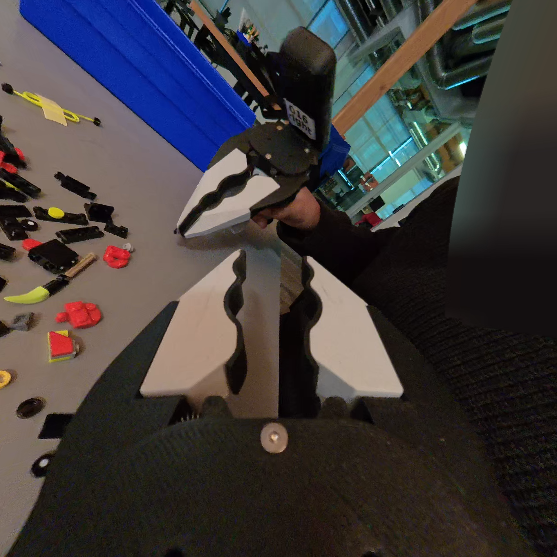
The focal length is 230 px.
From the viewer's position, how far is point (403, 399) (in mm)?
62

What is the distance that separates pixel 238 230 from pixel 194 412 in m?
0.222

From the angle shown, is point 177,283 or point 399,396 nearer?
point 399,396

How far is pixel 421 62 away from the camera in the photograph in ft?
10.299

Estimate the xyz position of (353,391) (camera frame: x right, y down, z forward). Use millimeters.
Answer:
(20, 31, 63)

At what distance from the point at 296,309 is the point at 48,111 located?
0.334 metres

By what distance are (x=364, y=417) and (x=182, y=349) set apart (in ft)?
0.187

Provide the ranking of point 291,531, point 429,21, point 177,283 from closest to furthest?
point 291,531, point 177,283, point 429,21

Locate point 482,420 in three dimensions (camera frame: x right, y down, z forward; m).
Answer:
(0.120, 0.084, 0.138)

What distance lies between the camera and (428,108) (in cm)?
399.4

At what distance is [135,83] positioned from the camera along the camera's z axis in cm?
31.3

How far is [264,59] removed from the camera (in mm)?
1327

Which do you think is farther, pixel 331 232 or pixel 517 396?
pixel 331 232

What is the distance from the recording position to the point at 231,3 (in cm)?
448.3

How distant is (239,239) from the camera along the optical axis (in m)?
0.351

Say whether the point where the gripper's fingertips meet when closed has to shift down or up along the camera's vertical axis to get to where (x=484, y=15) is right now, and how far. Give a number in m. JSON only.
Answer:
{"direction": "up", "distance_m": 2.244}

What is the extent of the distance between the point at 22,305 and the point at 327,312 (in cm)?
16.2

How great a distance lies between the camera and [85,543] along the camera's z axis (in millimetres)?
37

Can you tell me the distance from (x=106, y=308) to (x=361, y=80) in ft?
20.803

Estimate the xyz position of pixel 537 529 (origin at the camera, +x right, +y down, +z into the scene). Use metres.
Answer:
(0.121, 0.118, 0.109)

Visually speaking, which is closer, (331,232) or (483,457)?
(483,457)

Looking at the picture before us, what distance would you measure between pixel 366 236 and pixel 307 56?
264 millimetres

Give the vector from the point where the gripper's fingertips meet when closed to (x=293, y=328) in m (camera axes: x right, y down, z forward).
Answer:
(0.020, 0.079, 0.149)

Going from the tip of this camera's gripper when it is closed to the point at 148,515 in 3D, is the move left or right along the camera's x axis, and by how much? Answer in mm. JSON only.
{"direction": "left", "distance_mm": 22}

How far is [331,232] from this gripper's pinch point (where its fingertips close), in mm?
226

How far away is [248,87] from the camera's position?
1.393 m

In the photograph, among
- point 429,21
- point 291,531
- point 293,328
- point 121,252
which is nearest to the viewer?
point 291,531
